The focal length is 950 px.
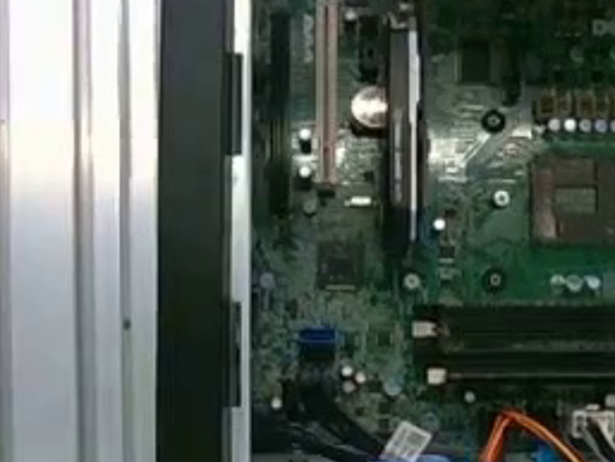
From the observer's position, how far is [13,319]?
18.20 inches

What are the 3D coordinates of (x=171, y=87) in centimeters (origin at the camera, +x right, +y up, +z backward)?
(-4.0, 4.2, -29.4)

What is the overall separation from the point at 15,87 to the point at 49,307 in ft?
0.356

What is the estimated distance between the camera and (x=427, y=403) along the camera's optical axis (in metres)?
0.425

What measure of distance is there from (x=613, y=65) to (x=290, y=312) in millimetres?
192

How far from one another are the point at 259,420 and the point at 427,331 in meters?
0.083

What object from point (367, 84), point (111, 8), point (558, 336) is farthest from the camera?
point (111, 8)

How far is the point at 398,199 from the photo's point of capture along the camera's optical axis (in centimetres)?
37.6

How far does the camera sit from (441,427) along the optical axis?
42.3 cm

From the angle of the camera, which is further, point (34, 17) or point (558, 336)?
point (34, 17)

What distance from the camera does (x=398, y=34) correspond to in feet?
1.271

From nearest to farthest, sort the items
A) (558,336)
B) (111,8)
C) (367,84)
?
1. (558,336)
2. (367,84)
3. (111,8)

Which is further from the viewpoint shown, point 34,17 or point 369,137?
point 34,17

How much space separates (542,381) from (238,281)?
0.619ft

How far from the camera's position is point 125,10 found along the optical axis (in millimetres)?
489

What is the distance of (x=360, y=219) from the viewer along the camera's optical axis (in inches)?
17.52

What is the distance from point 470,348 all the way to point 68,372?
0.625 ft

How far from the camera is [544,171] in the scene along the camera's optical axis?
444mm

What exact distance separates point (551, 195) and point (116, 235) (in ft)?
0.681

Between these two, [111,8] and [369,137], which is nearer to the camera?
[369,137]

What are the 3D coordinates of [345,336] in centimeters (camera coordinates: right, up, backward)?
(1.8, -4.9, -43.4)

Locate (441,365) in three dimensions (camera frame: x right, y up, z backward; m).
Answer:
(0.060, -0.060, -0.416)

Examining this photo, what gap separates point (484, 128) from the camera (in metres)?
0.451
